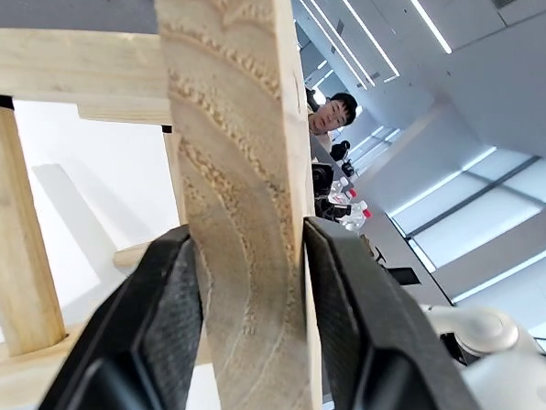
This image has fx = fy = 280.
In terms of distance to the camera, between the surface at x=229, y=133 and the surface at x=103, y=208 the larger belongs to the surface at x=103, y=208.
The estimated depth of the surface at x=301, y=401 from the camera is 3.4 inches.
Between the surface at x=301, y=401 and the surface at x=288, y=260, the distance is 1.9 inches.
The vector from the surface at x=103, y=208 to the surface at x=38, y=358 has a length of 8.3 inches.
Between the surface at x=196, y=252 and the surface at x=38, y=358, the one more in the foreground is the surface at x=196, y=252.
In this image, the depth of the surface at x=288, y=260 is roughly 3.1 inches.
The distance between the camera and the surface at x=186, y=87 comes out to 3.0 inches.
